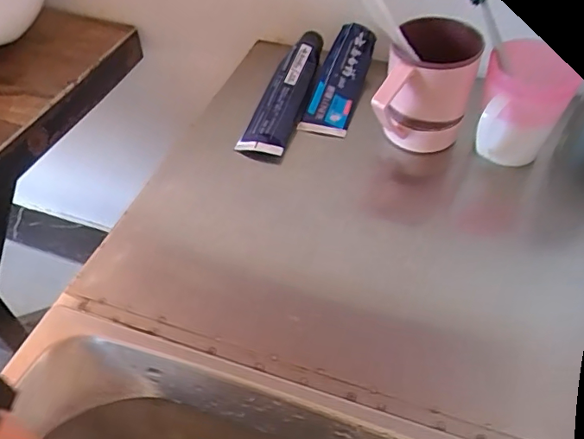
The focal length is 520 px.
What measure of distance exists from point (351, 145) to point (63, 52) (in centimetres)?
45.1

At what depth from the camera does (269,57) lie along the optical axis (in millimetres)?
656

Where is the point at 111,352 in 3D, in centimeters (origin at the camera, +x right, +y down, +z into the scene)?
(-13.3, 9.8, 38.3)

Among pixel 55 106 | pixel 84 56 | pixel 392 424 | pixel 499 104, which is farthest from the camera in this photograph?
pixel 84 56

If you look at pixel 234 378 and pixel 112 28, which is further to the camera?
pixel 112 28

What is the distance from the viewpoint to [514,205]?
0.576 m

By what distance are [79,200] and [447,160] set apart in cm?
96.5

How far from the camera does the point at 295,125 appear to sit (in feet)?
1.837

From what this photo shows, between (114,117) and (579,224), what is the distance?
837 mm

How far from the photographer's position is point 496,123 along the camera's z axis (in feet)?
1.524

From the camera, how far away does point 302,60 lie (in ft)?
1.918

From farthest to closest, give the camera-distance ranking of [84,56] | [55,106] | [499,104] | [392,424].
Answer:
1. [84,56]
2. [55,106]
3. [499,104]
4. [392,424]

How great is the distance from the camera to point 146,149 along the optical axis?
3.472ft

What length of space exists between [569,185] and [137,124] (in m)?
0.773

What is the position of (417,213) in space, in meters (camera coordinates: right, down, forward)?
(0.142, -0.007, 0.582)

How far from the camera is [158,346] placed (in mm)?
385

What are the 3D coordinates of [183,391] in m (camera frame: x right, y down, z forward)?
(-0.080, 0.127, 0.380)

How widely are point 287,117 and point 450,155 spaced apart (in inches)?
7.06

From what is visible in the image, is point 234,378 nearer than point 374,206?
Yes

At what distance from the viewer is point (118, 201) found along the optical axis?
118.6 centimetres

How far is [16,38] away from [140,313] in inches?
20.43

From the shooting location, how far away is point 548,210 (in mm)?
585

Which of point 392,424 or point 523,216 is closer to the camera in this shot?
point 392,424
